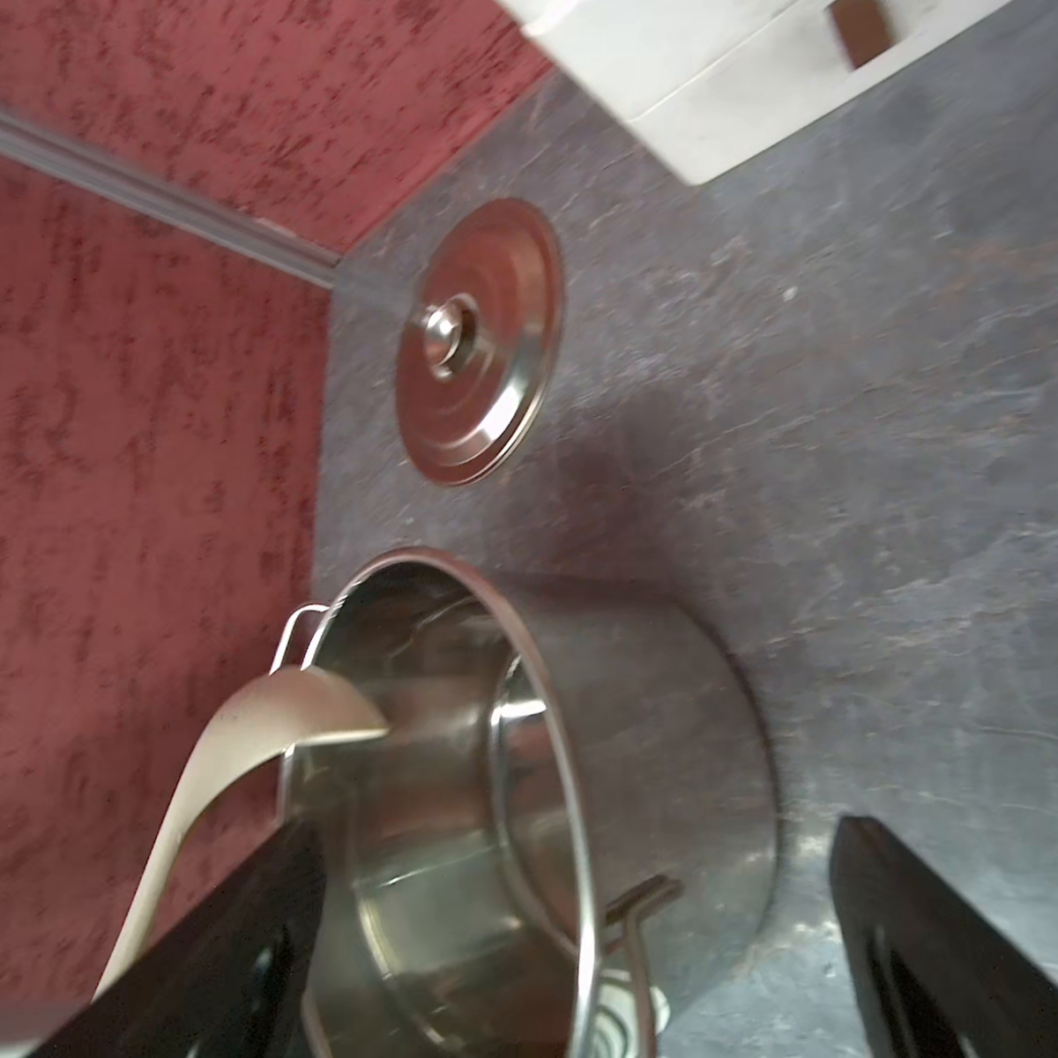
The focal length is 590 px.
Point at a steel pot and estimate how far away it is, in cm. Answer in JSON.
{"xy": [547, 831], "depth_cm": 43.6}
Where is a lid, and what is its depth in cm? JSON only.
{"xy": [476, 358], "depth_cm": 55.3}
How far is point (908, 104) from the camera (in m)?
0.323
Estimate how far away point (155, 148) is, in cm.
68.0
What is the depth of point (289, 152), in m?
0.689
